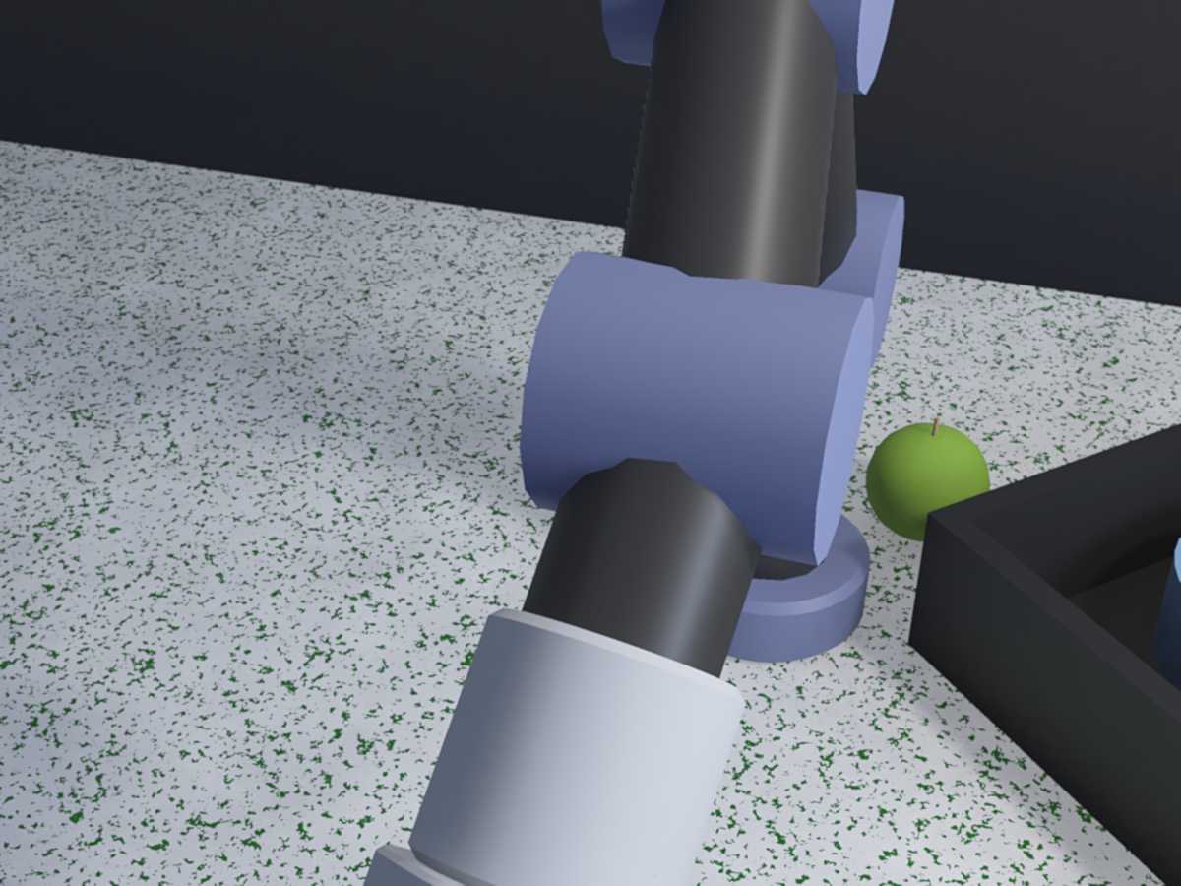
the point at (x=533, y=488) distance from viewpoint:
44.0 cm
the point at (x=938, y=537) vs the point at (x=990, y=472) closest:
The point at (x=938, y=537)
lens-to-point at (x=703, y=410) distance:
41.2 cm
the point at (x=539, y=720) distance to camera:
40.1 cm
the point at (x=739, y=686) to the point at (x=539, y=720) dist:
35.0 cm
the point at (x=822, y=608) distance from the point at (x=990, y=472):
19.0 cm
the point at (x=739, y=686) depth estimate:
74.0 cm
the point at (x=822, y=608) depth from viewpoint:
73.7 cm
